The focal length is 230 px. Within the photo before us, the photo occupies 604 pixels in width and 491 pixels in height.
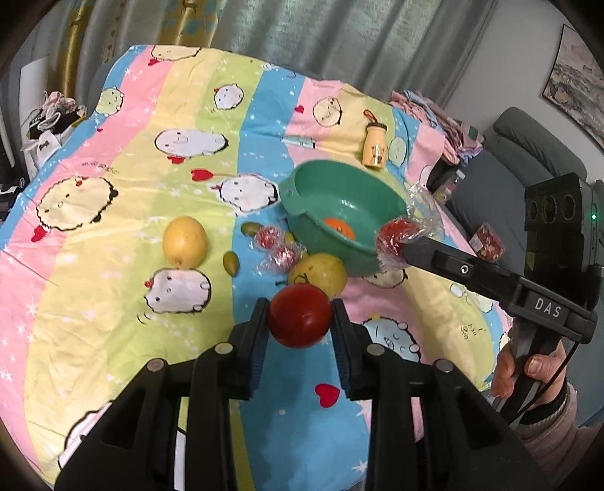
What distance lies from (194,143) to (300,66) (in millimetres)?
715

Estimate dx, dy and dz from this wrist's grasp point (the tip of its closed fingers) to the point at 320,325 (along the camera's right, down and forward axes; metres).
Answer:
(0.008, 0.000, -0.031)

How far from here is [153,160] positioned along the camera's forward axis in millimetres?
337

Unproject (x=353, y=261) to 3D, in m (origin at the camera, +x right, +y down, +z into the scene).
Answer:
(0.061, 0.018, 0.274)

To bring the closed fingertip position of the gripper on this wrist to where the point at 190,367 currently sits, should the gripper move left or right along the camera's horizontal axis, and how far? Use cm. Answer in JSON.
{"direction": "left", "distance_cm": 4.1}

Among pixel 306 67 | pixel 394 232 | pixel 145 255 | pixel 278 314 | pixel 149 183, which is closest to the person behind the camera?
pixel 278 314

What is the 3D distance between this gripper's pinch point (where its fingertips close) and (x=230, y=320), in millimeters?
116

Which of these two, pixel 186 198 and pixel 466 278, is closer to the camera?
pixel 466 278

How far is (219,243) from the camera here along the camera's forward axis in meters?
0.277

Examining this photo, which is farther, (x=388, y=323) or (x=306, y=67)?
(x=306, y=67)

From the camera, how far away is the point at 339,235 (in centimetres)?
24.6

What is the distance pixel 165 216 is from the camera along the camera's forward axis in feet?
0.886

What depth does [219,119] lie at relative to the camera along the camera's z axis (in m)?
0.505

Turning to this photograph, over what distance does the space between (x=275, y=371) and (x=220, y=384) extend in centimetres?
14.8

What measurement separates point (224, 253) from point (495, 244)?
781mm

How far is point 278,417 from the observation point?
160mm

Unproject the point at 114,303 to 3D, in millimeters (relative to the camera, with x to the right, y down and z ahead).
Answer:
(-190, 58, 171)

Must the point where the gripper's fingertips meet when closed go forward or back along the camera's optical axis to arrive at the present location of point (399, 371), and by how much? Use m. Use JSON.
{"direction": "back", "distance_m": 0.067}

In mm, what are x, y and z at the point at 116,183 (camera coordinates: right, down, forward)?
(-294, -99, 268)

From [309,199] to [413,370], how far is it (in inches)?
13.45

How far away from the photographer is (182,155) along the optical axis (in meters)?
0.377

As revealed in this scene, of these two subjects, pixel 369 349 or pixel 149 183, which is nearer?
pixel 369 349

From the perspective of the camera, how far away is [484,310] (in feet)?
1.257

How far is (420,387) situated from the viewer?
0.203 ft

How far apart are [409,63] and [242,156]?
1175 millimetres

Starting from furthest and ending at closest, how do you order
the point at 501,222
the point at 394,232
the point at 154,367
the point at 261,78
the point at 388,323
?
the point at 501,222 → the point at 261,78 → the point at 388,323 → the point at 394,232 → the point at 154,367

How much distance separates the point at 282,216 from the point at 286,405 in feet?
0.854
